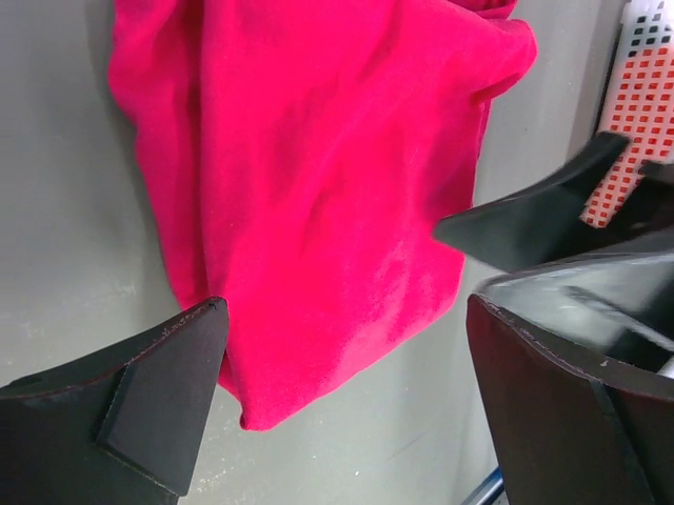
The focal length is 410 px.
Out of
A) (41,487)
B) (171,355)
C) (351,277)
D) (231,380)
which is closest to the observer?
(41,487)

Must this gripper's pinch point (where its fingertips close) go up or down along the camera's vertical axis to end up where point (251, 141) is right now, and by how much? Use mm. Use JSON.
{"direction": "up", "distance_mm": 62}

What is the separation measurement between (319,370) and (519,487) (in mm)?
109

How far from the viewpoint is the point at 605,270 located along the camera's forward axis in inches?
6.42

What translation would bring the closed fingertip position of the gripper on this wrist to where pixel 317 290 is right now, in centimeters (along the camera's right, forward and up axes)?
(-1.3, 4.6, 0.1)

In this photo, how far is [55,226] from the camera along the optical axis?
15.0 centimetres

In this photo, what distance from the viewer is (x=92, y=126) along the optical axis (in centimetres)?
14.9

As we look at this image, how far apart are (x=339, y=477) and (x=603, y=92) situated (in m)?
0.48

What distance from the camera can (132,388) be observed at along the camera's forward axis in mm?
84

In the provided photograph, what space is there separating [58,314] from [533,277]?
18.9 centimetres

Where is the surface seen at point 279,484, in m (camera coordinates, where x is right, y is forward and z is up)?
(-0.043, 0.278, -0.157)

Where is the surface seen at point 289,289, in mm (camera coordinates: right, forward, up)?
(-24, 187, -17)

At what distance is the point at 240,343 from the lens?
0.559 feet

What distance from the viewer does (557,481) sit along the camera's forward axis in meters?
0.08

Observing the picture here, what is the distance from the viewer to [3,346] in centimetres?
15.0

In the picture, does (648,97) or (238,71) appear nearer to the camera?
(238,71)

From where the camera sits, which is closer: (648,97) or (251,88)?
(251,88)

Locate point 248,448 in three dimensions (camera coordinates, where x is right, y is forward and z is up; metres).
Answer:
(-0.057, 0.249, -0.119)

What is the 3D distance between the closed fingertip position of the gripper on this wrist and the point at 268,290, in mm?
46

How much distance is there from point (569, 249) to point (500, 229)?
4.3 centimetres

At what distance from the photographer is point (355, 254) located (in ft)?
0.68

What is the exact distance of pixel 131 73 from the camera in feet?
0.46

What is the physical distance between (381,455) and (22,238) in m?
0.32

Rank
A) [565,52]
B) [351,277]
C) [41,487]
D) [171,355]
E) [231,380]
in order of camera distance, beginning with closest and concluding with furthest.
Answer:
[41,487], [171,355], [231,380], [351,277], [565,52]

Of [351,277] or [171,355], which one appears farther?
[351,277]

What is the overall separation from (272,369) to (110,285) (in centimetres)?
7.6

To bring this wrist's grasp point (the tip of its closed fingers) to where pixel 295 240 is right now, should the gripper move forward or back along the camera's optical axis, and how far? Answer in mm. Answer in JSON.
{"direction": "forward", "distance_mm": 34}
